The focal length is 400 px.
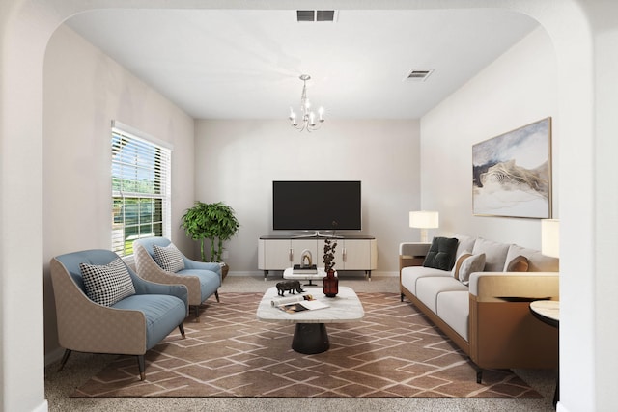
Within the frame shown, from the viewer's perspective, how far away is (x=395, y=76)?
15.1 feet

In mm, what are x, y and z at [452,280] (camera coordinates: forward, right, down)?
(3996, 1448, 751)

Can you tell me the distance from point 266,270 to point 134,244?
2573 mm

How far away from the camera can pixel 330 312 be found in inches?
121

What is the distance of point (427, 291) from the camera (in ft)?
12.8

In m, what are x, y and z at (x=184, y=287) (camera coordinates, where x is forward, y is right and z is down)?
(3.63, -1.14, 0.74)

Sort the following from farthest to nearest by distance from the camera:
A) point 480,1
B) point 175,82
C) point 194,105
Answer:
point 194,105, point 175,82, point 480,1

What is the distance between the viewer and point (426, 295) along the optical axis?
3928 millimetres

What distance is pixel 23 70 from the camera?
2.05 m

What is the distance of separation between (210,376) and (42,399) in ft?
3.32

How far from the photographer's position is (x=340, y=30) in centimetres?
337

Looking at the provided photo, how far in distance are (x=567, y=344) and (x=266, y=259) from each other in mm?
4859

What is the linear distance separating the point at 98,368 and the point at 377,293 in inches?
140

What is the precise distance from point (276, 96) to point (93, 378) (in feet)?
12.9

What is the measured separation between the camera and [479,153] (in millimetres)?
4438

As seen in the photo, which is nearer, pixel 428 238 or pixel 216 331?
pixel 216 331

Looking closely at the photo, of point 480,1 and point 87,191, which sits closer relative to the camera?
point 480,1

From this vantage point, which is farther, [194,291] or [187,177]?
[187,177]

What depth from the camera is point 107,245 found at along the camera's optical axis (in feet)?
13.1

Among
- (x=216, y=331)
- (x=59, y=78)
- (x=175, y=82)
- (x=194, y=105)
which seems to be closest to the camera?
(x=59, y=78)

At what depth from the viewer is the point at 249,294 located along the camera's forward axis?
17.9 ft

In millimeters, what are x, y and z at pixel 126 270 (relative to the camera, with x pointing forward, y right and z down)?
(3449, -1587, 564)

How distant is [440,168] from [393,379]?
3799mm
